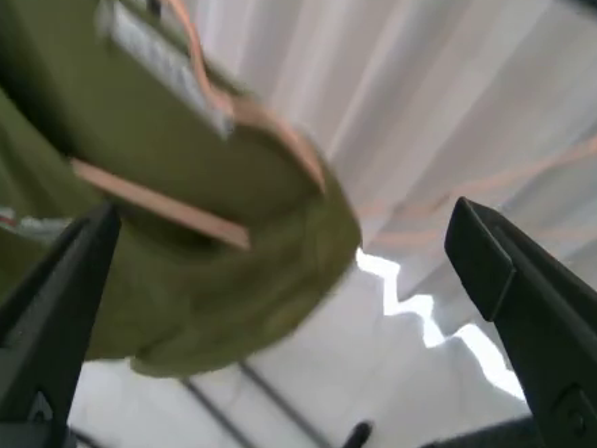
the point at x=309, y=114 distance from lens = 52.5 inches
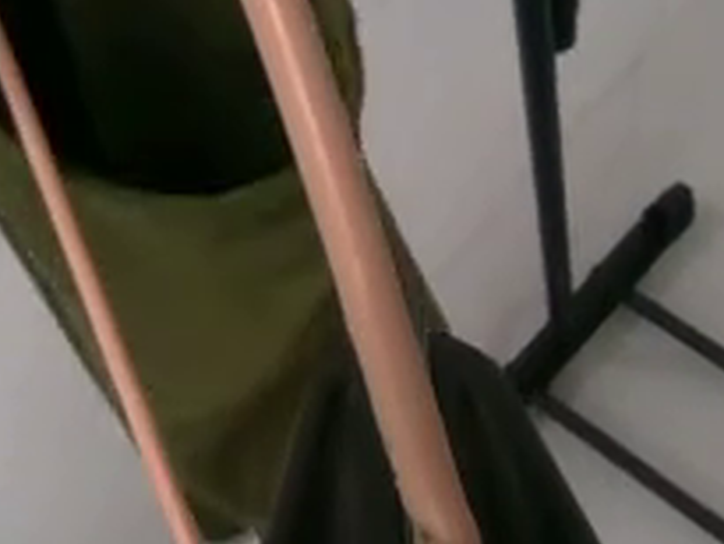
the point at x=390, y=44 distance from lens = 55.8 inches
